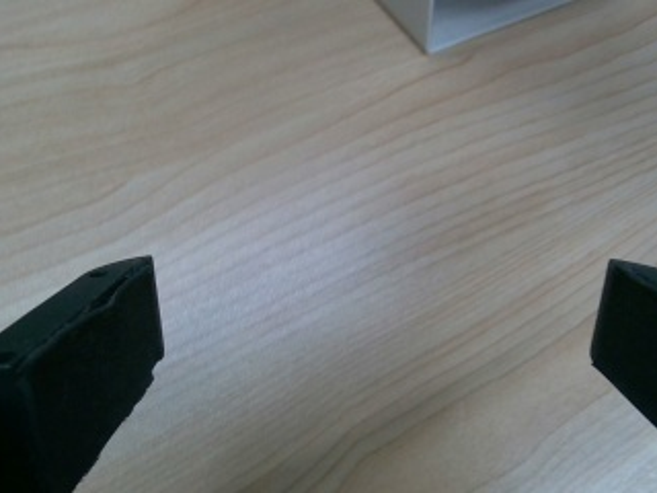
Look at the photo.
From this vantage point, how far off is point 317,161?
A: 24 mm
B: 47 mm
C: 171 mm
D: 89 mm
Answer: C
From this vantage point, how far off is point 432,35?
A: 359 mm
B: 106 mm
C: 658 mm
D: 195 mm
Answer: D
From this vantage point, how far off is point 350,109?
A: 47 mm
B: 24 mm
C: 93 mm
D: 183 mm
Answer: D
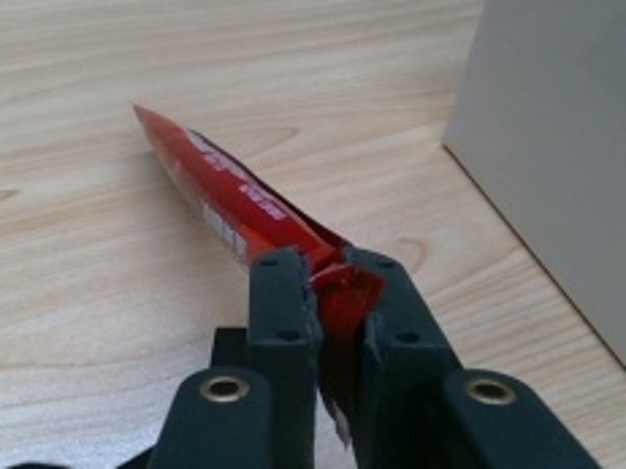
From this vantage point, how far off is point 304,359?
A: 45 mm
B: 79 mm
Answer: B
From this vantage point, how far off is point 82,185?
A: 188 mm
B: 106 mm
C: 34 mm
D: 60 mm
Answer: A
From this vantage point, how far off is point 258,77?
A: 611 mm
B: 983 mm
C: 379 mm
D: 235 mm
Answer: D
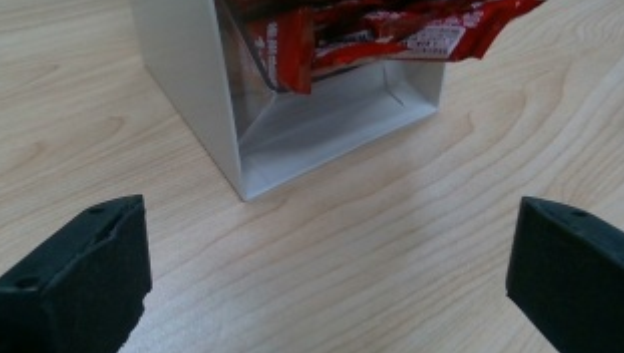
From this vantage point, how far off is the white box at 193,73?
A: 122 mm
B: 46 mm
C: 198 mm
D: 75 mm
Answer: C
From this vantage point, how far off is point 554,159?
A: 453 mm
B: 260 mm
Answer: B
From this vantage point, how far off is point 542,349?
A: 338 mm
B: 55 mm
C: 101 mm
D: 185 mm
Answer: D
